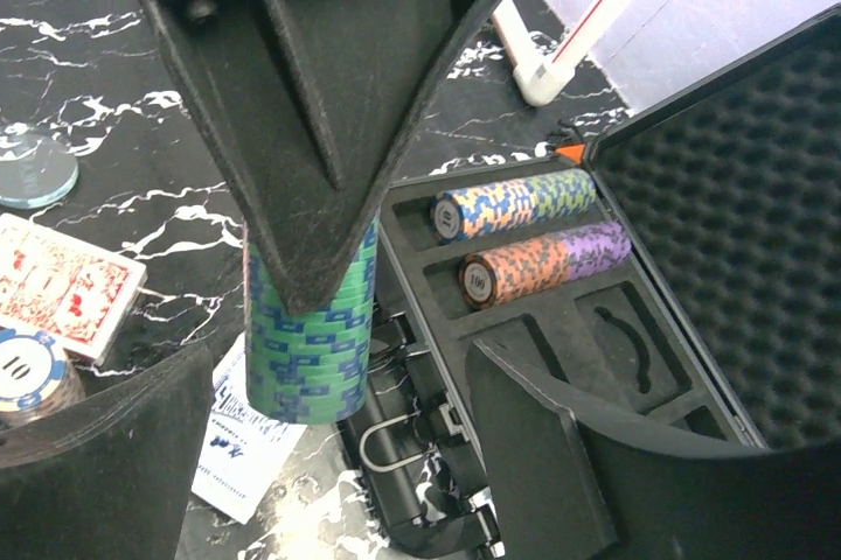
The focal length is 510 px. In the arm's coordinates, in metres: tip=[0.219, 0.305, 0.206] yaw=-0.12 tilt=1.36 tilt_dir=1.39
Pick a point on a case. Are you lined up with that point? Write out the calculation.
Case: pixel (690, 335)
Going straight down, the gripper lands at: (319, 345)
Offset right in the picture ~ 0.319 m
Offset up in the picture ~ 0.085 m
Picture right, in the arm's axes = (cos(yaw), sin(yaw)) = (cos(-0.12), sin(-0.12)) = (0.993, -0.120)
Picture up, in the arm's axes = (-sin(yaw), cos(yaw)) = (0.120, 0.993)
Move = offset right * picture right + offset up * picture up = 0.319 * (0.993, -0.120) + 0.085 * (0.120, 0.993) = (0.327, 0.046) m
New position = tip + move = (0.219, 0.305) + (0.327, 0.046) = (0.546, 0.351) m
Distance to move = sqrt(0.327**2 + 0.046**2) = 0.330 m
Lined up (within 0.02 m)? 0.330 >= 0.02, so no
